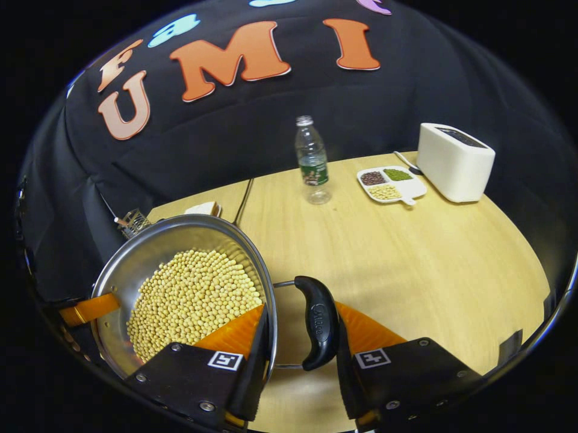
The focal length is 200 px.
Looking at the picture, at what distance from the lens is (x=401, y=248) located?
27.7 centimetres

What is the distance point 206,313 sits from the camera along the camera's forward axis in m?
0.153

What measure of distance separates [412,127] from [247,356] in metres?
0.783

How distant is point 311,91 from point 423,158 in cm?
37.5

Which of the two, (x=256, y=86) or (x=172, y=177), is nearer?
(x=256, y=86)

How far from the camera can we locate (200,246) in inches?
8.04

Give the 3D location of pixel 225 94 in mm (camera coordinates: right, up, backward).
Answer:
(-188, 402, -432)

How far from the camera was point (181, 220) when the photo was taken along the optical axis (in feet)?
0.626

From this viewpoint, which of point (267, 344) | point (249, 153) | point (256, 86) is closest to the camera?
point (267, 344)

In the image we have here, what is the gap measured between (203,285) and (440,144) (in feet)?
1.632

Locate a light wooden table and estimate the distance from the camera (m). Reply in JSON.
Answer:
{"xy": [421, 252], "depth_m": 0.255}

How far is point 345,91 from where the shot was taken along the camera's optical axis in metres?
0.438

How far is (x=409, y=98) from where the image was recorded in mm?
423

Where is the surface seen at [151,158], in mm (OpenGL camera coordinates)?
(-502, 242, -541)

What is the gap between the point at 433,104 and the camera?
1.370ft

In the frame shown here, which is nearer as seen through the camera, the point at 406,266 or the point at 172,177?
the point at 406,266

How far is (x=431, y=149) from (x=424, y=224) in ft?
0.702

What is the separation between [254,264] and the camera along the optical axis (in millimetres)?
129
